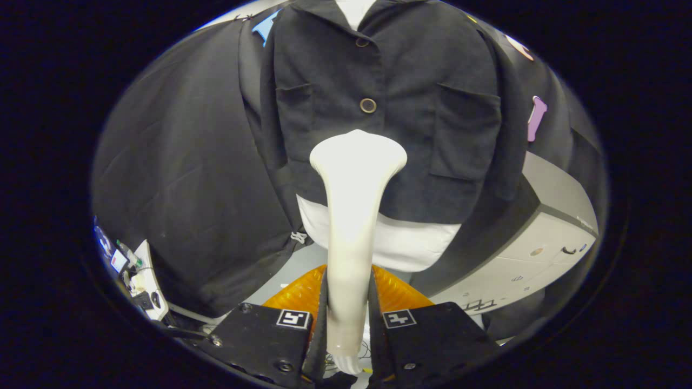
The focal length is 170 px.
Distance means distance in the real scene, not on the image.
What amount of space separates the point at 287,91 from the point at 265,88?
0.067m

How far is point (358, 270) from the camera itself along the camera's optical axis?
11.1 centimetres

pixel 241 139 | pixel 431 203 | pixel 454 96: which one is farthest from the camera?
pixel 241 139

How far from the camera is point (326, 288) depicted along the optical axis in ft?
0.333

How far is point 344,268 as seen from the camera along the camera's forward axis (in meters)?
0.111

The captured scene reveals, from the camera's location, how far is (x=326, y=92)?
0.170 metres

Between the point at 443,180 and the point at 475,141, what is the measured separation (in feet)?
0.213

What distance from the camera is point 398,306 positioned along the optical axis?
7.6 cm

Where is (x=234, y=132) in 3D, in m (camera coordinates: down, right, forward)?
(-0.361, -0.566, 0.651)

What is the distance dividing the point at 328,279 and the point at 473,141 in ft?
0.657

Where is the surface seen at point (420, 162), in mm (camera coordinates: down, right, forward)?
(-44, 76, 177)

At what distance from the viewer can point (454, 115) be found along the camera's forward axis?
5.34 inches

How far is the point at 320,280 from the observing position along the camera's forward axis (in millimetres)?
111

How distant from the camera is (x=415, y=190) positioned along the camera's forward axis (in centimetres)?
19.4

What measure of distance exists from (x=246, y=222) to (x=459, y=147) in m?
1.075

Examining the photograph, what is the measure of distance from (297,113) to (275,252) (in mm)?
1194

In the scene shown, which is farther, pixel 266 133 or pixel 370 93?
pixel 266 133

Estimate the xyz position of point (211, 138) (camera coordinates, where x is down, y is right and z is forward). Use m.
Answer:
(-0.302, -0.628, 0.541)

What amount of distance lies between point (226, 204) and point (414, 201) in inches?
36.00

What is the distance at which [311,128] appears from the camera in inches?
8.11

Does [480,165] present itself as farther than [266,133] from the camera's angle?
No

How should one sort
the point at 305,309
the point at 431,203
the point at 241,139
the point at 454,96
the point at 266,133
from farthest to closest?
1. the point at 241,139
2. the point at 266,133
3. the point at 431,203
4. the point at 454,96
5. the point at 305,309

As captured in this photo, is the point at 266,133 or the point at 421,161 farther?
the point at 266,133
